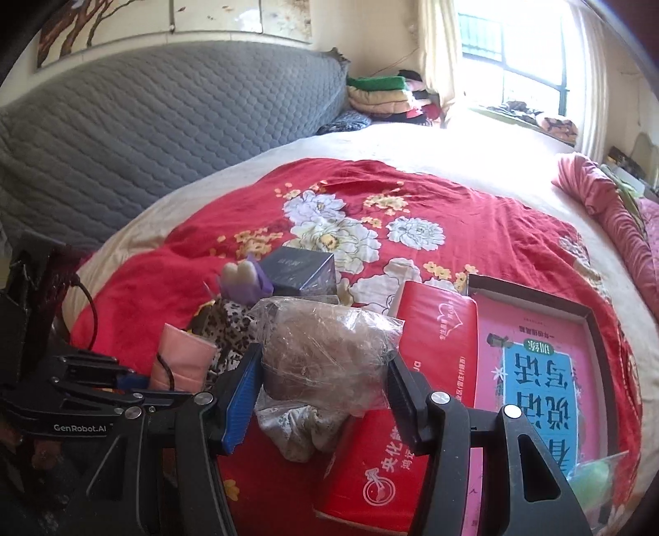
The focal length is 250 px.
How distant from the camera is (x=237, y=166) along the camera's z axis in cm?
77.8

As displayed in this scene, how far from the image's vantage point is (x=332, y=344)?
0.101 meters

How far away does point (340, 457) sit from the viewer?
10.8 centimetres

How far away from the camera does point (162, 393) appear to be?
0.437 feet

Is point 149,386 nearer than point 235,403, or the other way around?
point 235,403

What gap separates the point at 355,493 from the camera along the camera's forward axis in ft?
0.292

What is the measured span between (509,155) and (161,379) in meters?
1.548

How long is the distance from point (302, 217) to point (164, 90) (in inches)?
25.96

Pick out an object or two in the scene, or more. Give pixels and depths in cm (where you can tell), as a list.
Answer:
- grey headboard (164, 132): 56.1 cm
- dark box (298, 271): 25.2 cm
- clear plastic bag (325, 346)
- red box (436, 342): 15.3 cm
- pink book (535, 371): 19.3 cm

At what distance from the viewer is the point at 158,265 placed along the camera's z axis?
1.171 feet

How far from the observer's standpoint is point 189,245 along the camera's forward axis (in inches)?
16.20

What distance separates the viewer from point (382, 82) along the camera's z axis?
1391 mm

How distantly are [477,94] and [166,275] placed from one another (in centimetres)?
353.8

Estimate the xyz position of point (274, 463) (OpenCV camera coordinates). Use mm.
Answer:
(-41, 146, 165)

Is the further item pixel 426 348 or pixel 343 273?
pixel 343 273

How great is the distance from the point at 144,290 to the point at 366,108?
1847 mm

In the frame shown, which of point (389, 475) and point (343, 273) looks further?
point (343, 273)

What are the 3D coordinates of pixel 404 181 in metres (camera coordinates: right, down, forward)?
(0.185, -0.233, 0.538)
